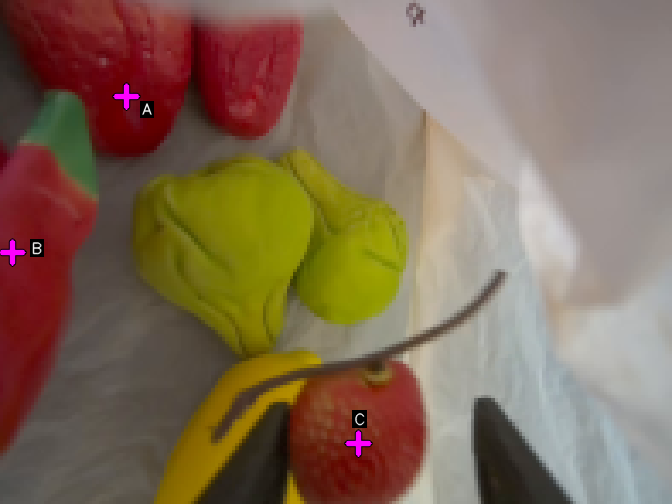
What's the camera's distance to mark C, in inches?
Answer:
3.2 inches.
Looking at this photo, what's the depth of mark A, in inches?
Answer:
5.0 inches.
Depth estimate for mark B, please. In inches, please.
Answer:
3.0 inches.
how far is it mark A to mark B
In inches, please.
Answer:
2.9 inches.
